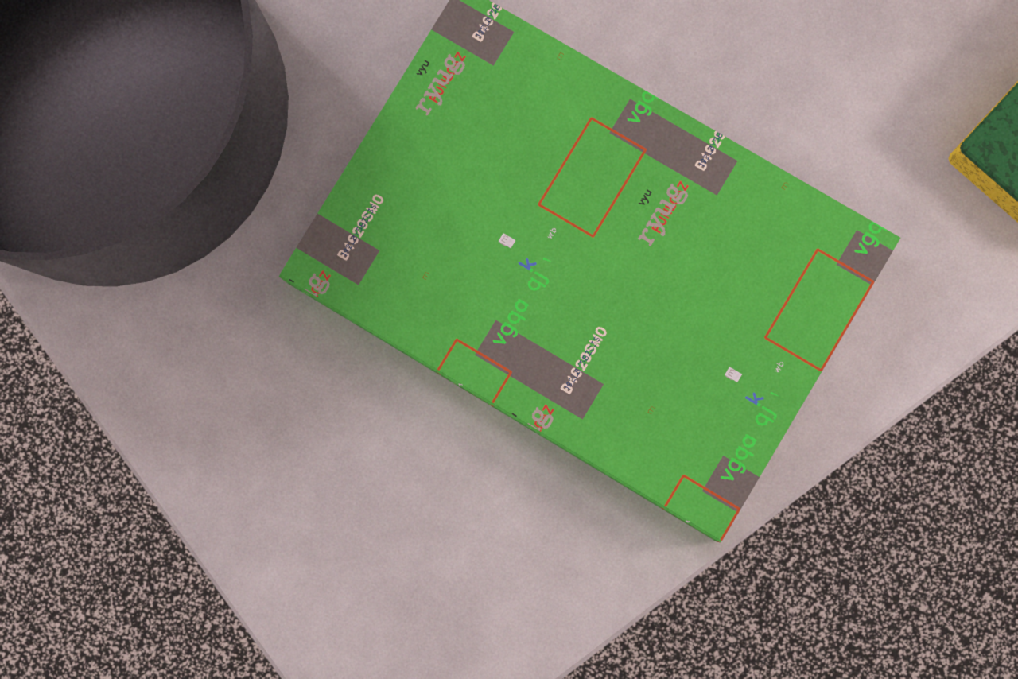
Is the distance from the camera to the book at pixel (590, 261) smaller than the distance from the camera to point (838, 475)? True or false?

True.

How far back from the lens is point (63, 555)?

Roughly 145.5 cm.

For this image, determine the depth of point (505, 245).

Roughly 69.5 cm.

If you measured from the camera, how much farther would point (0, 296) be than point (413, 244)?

Roughly 78.6 cm.

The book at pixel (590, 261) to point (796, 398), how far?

Roughly 10.6 cm.

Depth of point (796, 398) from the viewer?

Roughly 68.3 cm.

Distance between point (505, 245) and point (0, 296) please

Roughly 91.6 cm.

